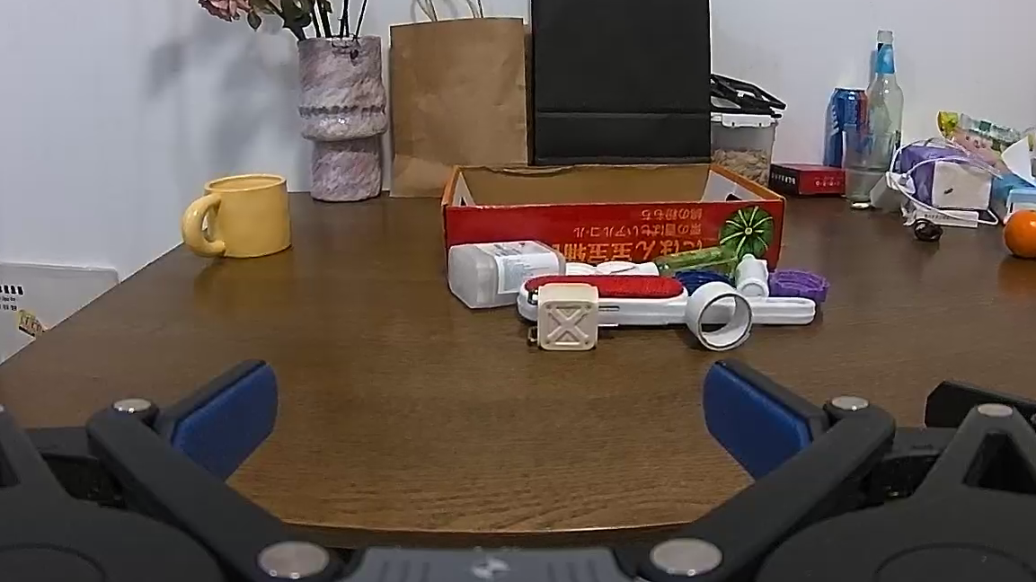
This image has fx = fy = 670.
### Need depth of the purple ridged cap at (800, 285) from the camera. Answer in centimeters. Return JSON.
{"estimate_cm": 52.7}

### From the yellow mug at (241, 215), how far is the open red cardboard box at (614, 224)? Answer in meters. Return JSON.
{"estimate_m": 0.387}

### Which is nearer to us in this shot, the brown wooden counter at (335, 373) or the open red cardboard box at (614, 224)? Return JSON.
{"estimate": "brown wooden counter"}

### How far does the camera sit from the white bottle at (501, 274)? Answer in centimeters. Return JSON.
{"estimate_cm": 53.5}

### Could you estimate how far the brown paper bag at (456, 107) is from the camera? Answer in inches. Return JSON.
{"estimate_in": 38.6}

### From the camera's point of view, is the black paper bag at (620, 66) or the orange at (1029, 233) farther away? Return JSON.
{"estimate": "black paper bag"}

